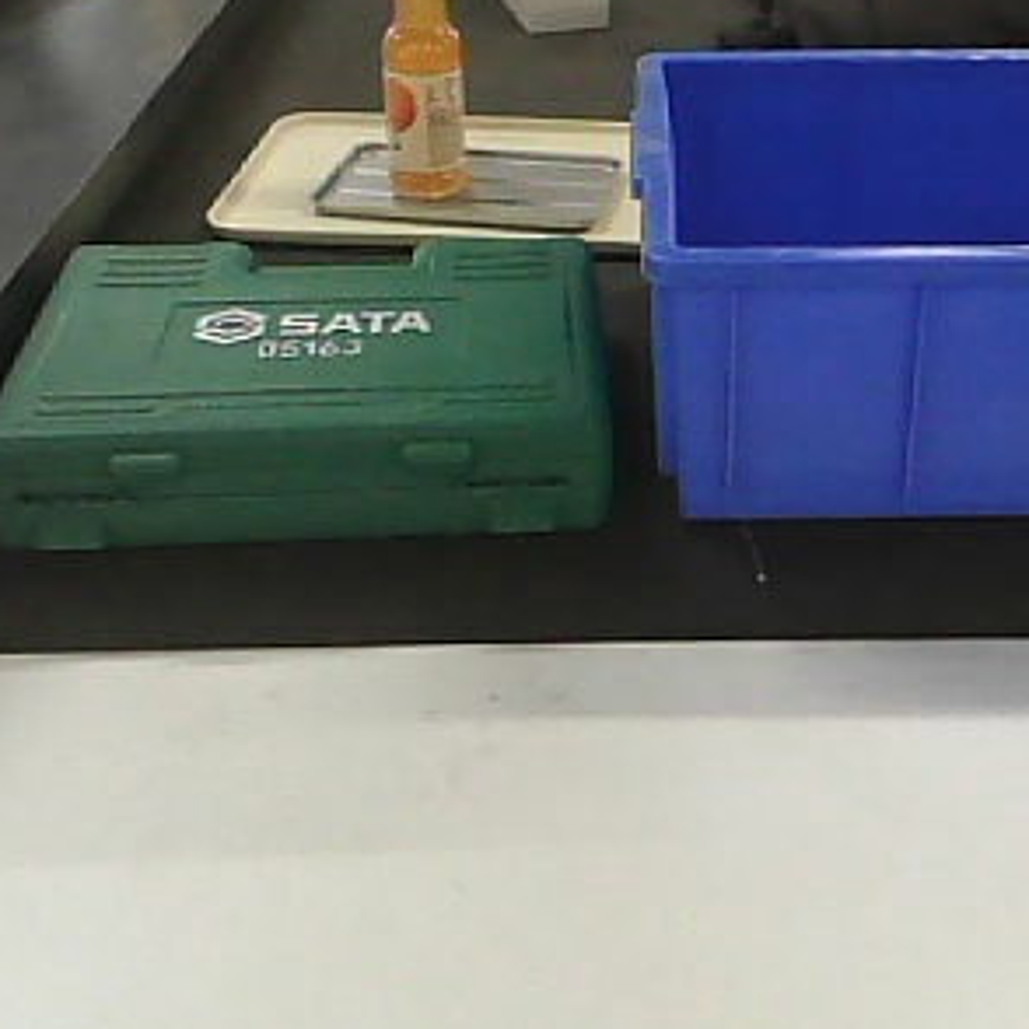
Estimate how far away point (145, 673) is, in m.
0.925
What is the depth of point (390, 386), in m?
0.977
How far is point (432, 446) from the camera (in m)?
0.932
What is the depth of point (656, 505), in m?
1.002
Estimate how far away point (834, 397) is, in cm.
93.1
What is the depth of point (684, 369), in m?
0.938
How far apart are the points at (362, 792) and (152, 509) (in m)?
0.204
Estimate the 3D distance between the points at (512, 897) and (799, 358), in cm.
31.4
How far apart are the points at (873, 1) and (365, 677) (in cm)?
91.0
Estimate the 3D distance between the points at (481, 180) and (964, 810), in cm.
76.3
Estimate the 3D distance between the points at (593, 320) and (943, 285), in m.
0.256
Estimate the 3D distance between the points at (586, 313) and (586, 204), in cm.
33.5
